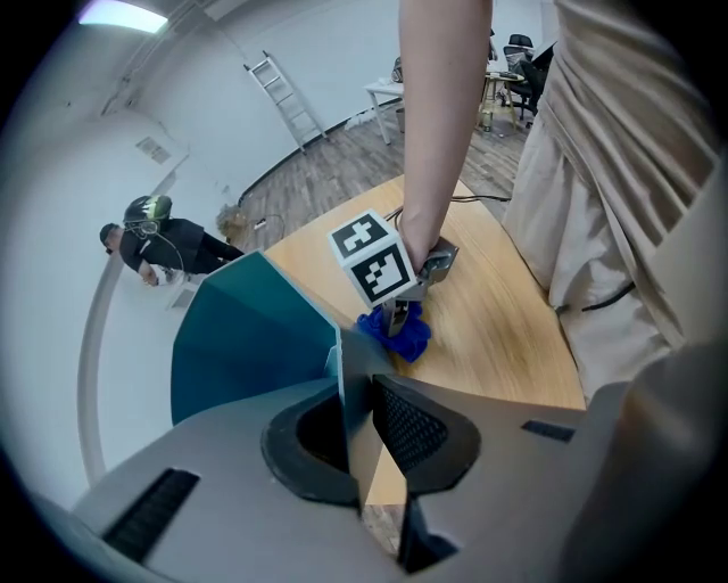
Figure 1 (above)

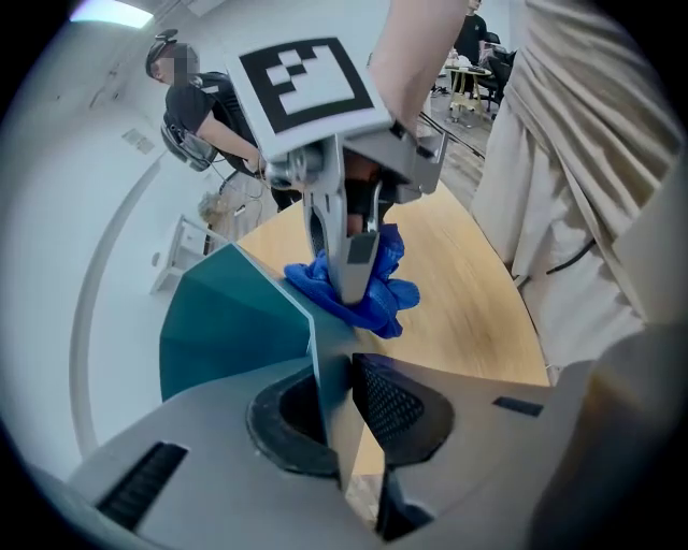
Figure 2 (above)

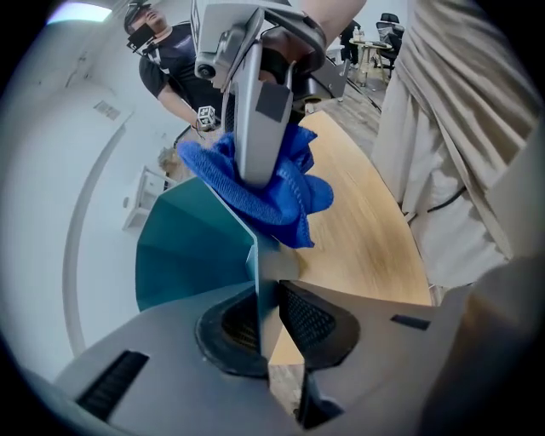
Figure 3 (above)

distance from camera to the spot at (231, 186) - 0.09 meters
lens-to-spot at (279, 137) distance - 0.08 meters
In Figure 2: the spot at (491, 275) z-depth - 0.29 meters
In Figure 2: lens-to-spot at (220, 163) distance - 2.50 meters
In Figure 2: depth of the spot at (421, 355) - 0.29 meters
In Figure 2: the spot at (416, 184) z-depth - 0.12 meters
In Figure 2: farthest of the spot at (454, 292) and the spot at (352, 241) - the spot at (454, 292)
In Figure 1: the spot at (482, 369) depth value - 0.28 meters
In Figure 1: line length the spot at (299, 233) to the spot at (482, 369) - 0.65 meters
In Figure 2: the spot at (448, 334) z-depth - 0.29 meters
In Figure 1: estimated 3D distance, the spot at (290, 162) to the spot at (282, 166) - 0.20 meters
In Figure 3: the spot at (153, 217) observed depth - 0.14 meters
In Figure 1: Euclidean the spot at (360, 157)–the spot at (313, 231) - 2.11 meters
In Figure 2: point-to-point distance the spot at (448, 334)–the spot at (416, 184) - 0.30 meters
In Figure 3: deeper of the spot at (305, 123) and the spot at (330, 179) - the spot at (305, 123)
